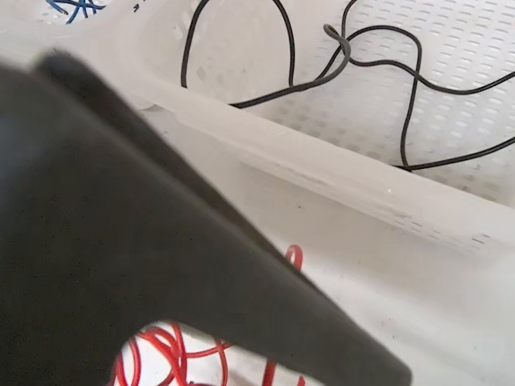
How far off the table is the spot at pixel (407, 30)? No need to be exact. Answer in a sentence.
Measured up from the table, the spot at pixel (407, 30) is at 0 centimeters.
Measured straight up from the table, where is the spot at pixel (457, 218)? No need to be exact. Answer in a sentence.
Relative to the table, the height of the spot at pixel (457, 218) is 10 centimeters.
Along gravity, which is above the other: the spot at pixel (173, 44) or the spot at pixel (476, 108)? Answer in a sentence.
The one that's higher is the spot at pixel (173, 44).
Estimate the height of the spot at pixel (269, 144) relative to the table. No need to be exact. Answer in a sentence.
Measured up from the table, the spot at pixel (269, 144) is at 10 centimeters.
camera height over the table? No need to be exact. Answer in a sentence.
The lens's height over the table is 25 centimeters.
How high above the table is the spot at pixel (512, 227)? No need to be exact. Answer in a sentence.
Measured up from the table, the spot at pixel (512, 227) is at 10 centimeters.
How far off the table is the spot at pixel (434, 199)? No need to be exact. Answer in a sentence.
The spot at pixel (434, 199) is 10 centimeters above the table.
